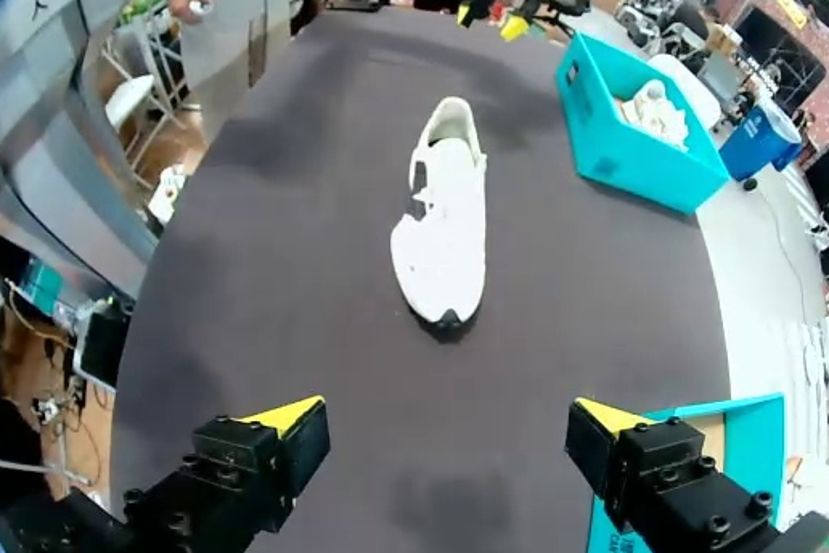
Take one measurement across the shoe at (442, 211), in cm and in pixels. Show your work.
Real size ~ 8.8 cm
Endpoints: (408, 210), (485, 213)
Size in pixels = sqrt((485 - 408)**2 + (213 - 210)**2) = 77 px
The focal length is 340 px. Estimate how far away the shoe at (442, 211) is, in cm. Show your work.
Distance from the camera = focal length * real size / size in pixels = 340 * 8.8 / 77 = 38.9 cm
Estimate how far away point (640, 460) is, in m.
0.07
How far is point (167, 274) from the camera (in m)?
0.34
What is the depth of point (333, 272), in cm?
39.8
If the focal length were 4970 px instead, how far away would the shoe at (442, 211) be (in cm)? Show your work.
Distance from the camera = focal length * real size / size in pixels = 4970 * 8.8 / 77 = 568.0 cm
